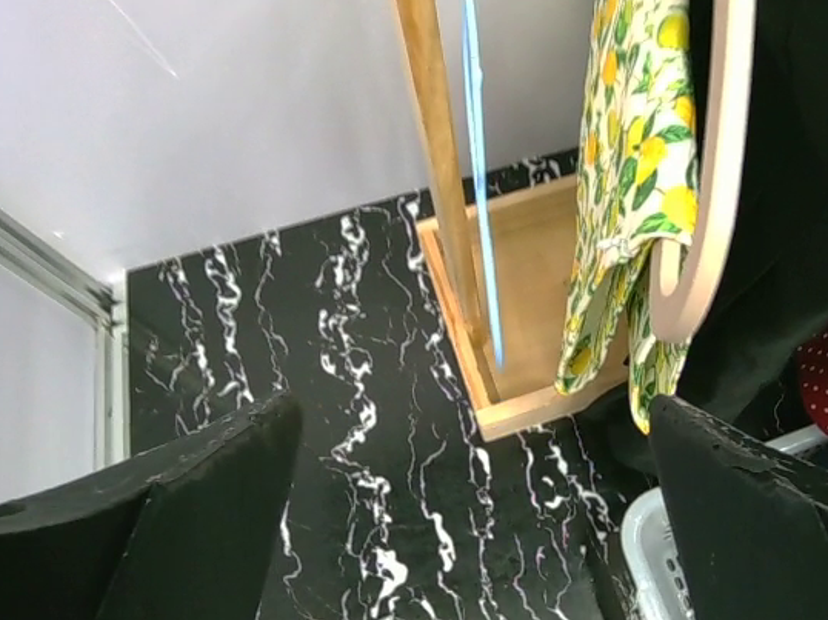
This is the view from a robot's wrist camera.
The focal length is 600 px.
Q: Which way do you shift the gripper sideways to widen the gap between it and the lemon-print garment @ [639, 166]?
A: Left.
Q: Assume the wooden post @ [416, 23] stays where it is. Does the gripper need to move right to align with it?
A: Nope.
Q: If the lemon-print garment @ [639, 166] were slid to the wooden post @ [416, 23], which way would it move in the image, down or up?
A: Up.
